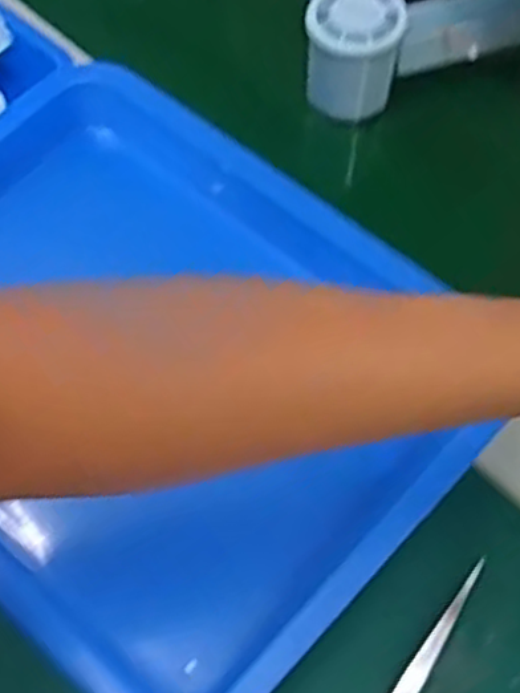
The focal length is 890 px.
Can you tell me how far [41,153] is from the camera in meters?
0.529

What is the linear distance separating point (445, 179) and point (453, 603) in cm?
66.8

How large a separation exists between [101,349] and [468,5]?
0.380 meters

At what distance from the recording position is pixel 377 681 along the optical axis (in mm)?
391

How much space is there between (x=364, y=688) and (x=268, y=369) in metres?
0.177

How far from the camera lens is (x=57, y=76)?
544mm

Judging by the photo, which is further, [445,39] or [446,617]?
[445,39]

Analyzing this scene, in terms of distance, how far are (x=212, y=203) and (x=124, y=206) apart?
0.054 m

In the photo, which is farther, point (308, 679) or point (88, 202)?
point (88, 202)

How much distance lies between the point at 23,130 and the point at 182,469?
0.938 ft

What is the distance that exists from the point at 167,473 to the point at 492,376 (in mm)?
119

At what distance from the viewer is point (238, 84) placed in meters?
0.994

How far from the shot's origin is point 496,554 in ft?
1.375

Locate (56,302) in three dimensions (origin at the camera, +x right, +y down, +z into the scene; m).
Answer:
(-0.068, -0.014, 0.297)

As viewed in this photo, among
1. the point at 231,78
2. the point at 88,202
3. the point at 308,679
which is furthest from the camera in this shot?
the point at 231,78

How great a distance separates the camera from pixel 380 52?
0.532 m

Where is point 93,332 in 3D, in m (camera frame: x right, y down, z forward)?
(-0.055, -0.004, 0.295)

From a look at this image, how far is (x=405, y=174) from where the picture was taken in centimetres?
98.6

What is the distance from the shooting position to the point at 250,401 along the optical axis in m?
0.307

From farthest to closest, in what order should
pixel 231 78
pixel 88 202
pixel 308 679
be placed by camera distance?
pixel 231 78 → pixel 88 202 → pixel 308 679

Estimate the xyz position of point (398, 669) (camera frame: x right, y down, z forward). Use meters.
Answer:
(0.063, 0.147, 0.392)

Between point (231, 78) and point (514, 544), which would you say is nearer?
point (514, 544)

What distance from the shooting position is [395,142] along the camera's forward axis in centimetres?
97.5
